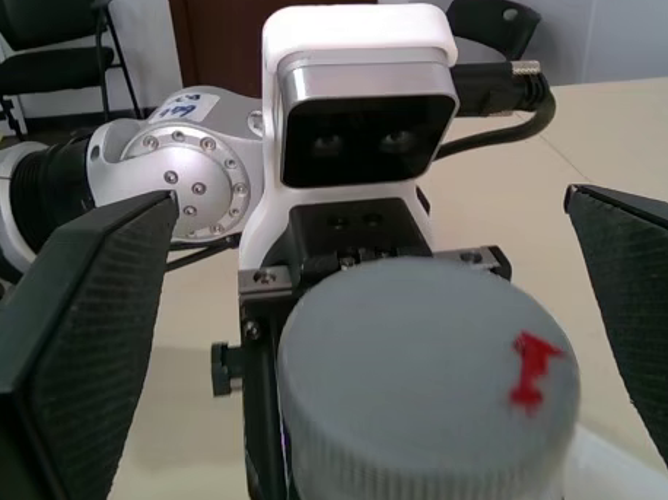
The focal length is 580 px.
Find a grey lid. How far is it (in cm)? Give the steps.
Position in the image: (398, 369)
Edge pixels: (279, 386), (578, 386)
Size in the image = 578 - 279 = 299 px
Physical size ≈ 4.1 cm
Depth = focal length × physical size / size in the image = 580 × 4.1 / 299 = 8.0 cm
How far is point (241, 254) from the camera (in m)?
0.169
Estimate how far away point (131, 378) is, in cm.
7.9
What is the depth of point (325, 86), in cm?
12.9
